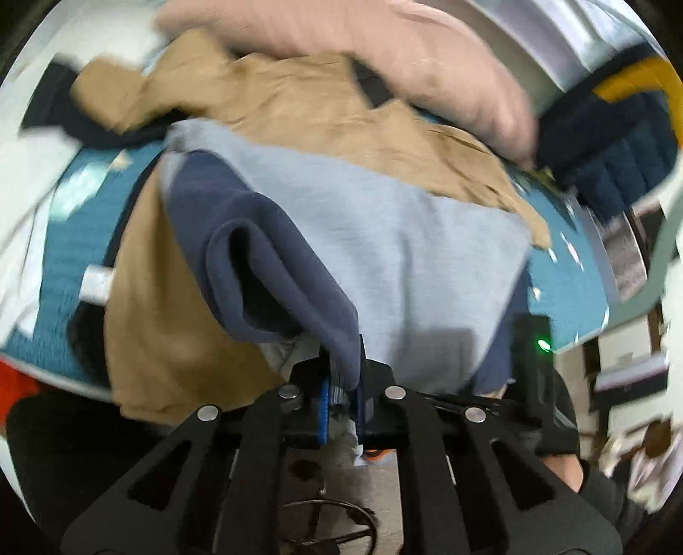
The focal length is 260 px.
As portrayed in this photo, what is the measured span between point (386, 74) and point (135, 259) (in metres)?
0.517

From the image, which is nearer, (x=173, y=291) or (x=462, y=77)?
(x=173, y=291)

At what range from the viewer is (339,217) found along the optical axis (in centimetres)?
20.8

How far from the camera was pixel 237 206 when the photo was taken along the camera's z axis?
83 mm

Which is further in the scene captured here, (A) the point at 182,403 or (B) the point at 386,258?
(B) the point at 386,258

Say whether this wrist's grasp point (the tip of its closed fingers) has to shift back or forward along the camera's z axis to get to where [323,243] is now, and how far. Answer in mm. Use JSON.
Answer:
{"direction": "forward", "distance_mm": 70}

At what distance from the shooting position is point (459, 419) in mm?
64

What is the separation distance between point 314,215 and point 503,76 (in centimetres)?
65.9

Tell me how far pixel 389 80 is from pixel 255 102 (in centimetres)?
30.6

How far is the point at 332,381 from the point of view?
92 millimetres

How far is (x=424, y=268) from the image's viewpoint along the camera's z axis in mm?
234

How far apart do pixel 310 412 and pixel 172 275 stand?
0.507 ft

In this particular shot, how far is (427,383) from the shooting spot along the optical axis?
0.693ft

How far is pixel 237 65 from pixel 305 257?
1.258ft

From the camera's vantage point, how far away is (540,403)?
4.43 inches

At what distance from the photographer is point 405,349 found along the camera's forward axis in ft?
0.695

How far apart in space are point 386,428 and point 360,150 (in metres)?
0.319

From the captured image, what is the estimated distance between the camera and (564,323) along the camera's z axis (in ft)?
1.427

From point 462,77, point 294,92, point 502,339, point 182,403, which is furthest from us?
point 462,77

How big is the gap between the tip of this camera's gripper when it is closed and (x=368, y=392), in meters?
0.051

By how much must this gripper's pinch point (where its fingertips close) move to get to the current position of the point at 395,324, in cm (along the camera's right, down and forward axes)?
(4.4, 0.6, 8.0)

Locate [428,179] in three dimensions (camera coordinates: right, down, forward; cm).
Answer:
(12.6, -14.0, 35.3)

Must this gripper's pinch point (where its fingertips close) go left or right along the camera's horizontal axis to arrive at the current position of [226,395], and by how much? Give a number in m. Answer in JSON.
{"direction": "left", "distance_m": 0.080}

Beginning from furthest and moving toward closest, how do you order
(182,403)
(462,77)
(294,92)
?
(462,77)
(294,92)
(182,403)

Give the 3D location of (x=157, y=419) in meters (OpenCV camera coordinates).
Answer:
(-0.130, 0.102, 0.130)

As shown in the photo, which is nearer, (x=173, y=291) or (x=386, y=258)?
(x=173, y=291)

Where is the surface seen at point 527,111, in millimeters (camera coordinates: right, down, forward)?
(505, -448, 476)
